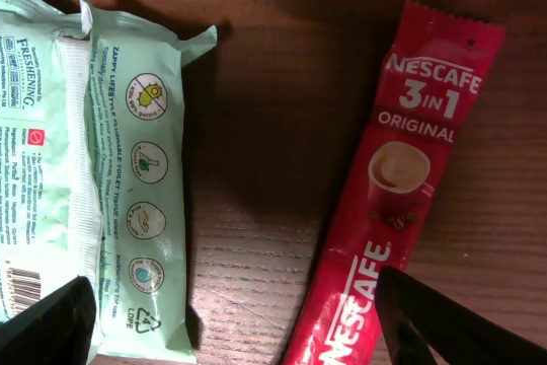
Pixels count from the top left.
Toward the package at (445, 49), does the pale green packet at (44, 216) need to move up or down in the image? up
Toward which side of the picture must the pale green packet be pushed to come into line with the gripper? right
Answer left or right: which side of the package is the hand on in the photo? left
